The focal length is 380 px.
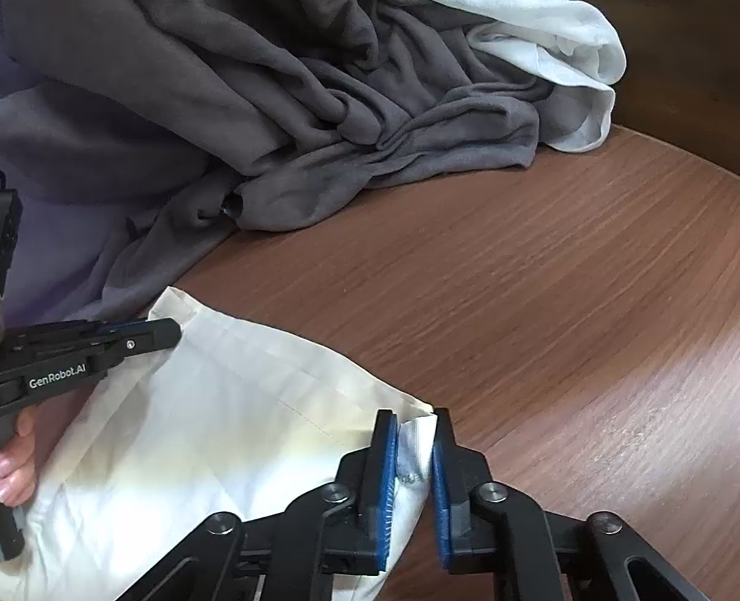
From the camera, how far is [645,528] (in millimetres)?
73

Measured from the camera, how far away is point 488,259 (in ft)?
0.563

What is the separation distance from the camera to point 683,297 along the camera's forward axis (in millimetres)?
117

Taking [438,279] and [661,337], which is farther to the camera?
[438,279]

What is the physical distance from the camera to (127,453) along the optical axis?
17.1 centimetres

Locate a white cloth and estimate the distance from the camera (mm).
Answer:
(541, 20), 169 mm

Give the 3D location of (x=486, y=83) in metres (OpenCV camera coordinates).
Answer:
(0.071, -0.141, 0.205)

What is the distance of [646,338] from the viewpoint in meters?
0.114

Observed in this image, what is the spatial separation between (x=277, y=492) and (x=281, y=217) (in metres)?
0.178

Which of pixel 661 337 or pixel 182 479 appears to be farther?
pixel 182 479

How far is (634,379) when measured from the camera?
106mm

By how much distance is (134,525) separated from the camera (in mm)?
137

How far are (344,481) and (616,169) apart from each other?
225mm

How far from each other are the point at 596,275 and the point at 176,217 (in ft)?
0.943

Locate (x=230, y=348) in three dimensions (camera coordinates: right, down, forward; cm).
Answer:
(-7.8, 2.6, 19.8)

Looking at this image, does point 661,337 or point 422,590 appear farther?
point 661,337

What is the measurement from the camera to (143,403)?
7.53 inches

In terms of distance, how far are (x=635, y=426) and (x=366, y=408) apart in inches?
3.94
